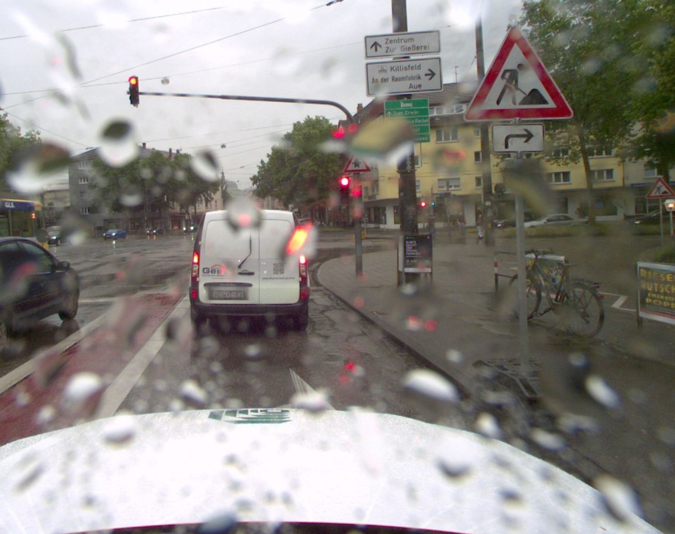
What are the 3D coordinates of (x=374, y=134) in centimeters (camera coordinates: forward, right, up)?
(1194, 82, 311)

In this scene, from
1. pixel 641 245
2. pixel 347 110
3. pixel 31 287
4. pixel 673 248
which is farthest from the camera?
pixel 641 245

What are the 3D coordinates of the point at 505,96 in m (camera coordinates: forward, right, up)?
(4.06, 1.26, 1.32)

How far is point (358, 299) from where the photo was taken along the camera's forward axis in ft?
32.3

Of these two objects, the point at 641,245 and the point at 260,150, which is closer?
the point at 260,150

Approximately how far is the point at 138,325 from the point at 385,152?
7295 millimetres

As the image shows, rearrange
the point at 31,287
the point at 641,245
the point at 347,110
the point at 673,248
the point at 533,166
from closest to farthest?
1. the point at 31,287
2. the point at 347,110
3. the point at 673,248
4. the point at 641,245
5. the point at 533,166

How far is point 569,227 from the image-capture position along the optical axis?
36143 mm

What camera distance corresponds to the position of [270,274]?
691 cm

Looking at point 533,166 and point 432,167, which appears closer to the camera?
point 432,167

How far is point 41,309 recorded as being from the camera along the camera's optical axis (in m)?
6.48

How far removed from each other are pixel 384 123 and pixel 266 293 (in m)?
6.24

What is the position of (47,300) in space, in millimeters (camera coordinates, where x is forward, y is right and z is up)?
(6626, -4237, -510)

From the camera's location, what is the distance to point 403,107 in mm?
11721

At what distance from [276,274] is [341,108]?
636cm

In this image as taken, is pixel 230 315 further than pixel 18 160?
No

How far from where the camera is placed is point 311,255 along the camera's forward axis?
7132mm

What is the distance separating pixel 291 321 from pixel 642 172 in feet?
195

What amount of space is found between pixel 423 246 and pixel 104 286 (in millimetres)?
8054

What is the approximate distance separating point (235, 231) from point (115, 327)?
227 centimetres

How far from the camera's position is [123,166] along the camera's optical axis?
231 ft

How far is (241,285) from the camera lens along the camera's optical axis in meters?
6.79

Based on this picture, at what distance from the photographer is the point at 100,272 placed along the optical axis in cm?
1580
